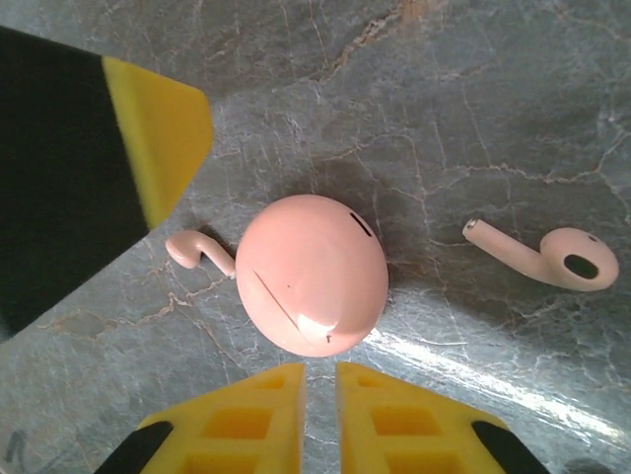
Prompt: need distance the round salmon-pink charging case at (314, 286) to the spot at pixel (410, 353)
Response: ~39 mm

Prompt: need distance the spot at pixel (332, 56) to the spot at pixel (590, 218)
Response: ~80 mm

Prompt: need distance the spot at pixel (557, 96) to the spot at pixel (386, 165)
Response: ~44 mm

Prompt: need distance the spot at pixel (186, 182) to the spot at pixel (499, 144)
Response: ~78 mm

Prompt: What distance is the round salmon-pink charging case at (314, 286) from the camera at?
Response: ~106 mm

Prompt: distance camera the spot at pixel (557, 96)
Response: ~87 mm

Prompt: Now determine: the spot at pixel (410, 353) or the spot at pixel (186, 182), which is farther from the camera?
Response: The spot at pixel (410, 353)

